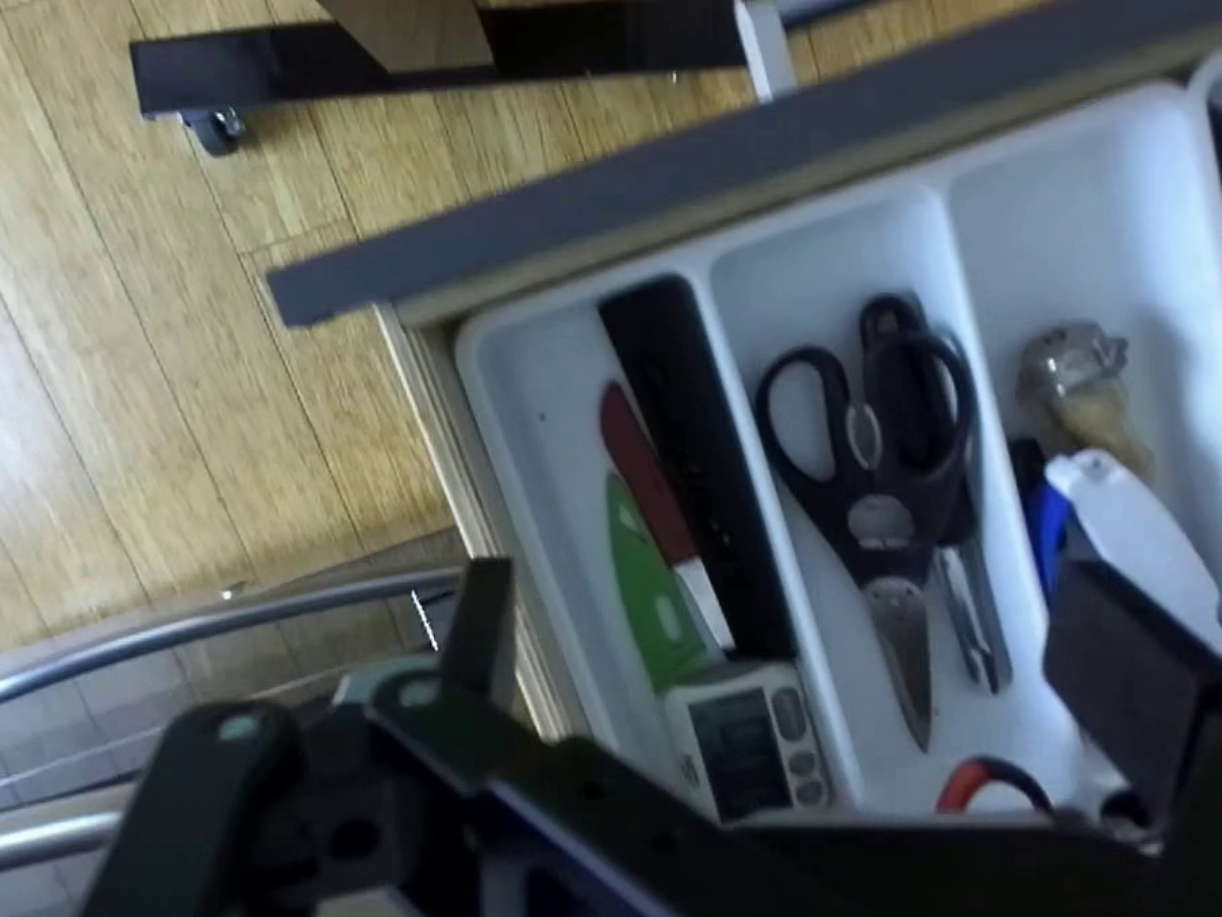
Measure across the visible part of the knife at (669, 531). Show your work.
Real size: about 13.0 cm
Opposite edges: (604, 395), (727, 653)
Size in the image = sqrt((727 - 604)^2 + (653 - 395)^2) = 286 px
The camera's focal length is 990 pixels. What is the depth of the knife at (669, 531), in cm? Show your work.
Depth = focal length * real size / size in the image = 990 * 13.0 / 286 = 45.0 cm
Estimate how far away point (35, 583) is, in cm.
128.9
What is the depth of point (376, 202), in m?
1.157
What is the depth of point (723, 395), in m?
0.391
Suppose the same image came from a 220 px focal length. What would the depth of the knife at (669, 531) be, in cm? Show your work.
Depth = focal length * real size / size in the image = 220 * 13.0 / 286 = 10.0 cm
